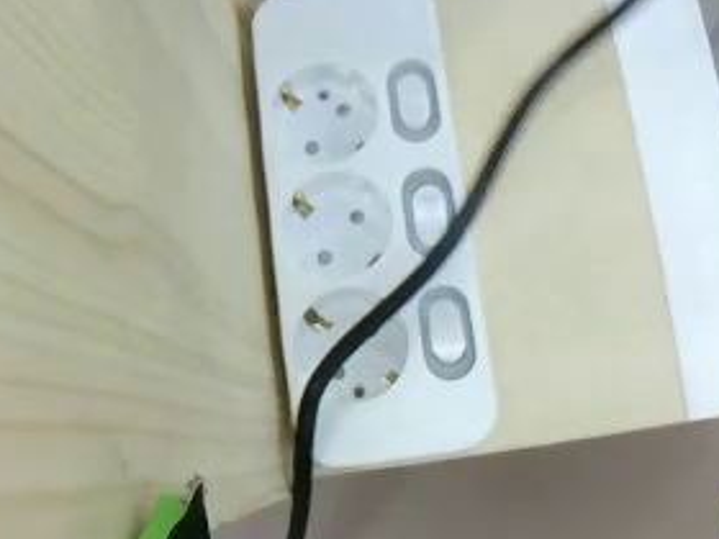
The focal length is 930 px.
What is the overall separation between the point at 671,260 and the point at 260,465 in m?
0.177

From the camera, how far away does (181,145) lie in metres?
0.220

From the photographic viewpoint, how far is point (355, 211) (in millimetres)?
319

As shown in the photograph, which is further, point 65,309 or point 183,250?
point 183,250

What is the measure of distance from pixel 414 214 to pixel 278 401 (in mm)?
79

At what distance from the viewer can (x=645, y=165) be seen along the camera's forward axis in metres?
0.350

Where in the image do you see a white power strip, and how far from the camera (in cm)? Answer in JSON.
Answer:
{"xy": [373, 219], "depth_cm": 31.7}

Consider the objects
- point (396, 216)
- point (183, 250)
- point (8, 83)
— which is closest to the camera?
point (8, 83)

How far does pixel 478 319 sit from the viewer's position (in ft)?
1.014

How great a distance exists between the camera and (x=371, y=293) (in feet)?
1.027

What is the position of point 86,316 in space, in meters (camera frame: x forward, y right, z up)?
(0.140, -0.042, -0.007)

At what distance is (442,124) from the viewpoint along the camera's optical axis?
321mm

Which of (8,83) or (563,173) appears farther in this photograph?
(563,173)

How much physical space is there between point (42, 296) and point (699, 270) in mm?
278

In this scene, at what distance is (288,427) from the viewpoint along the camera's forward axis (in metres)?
0.323

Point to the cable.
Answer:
(530,106)

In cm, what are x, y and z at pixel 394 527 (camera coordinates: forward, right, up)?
(38.7, 1.4, -11.0)

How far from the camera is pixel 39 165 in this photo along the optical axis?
0.127 m

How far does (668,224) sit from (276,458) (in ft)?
0.568
